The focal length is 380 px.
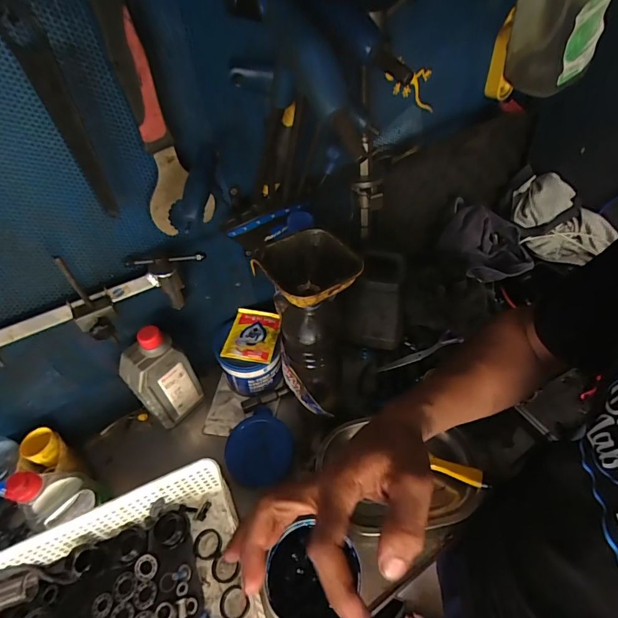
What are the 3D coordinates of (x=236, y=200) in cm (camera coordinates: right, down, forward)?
(-9.8, -14.5, 50.5)

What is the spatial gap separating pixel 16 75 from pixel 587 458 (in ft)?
1.733

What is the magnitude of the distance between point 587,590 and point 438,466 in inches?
10.59

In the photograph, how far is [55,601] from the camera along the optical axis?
45.4 cm

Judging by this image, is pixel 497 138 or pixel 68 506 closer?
pixel 68 506

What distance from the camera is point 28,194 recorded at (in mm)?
383

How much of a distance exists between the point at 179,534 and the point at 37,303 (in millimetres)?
341

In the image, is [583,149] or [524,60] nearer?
[524,60]

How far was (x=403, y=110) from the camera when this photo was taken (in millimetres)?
590

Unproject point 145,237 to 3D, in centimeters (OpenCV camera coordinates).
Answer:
(-20.2, -8.8, 46.3)

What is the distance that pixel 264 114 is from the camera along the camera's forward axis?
1.228 feet

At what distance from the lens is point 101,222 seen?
0.429m

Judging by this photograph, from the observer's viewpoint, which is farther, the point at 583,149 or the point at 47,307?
the point at 583,149

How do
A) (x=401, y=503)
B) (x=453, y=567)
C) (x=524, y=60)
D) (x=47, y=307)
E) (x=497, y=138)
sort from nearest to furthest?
(x=401, y=503) < (x=524, y=60) < (x=47, y=307) < (x=453, y=567) < (x=497, y=138)

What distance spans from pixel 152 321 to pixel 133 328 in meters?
0.028

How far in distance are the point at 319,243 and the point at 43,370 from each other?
15.70 inches

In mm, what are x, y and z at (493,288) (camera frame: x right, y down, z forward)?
(319, -35, 648)

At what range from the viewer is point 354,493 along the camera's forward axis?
0.259 m

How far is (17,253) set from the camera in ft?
1.331

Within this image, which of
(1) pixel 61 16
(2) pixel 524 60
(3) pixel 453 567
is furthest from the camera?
(3) pixel 453 567

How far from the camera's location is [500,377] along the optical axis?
0.380 meters

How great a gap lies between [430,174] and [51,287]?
0.542 m

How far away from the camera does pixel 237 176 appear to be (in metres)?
0.485
